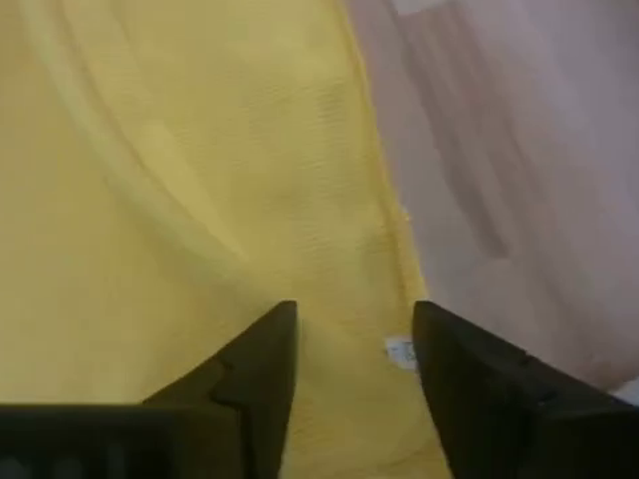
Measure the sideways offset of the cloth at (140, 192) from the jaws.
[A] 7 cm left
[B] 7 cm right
A
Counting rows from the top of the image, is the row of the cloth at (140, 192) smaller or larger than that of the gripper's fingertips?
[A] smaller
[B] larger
A
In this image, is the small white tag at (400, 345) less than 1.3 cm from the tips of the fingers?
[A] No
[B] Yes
A
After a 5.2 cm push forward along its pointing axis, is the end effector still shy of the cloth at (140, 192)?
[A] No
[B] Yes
A
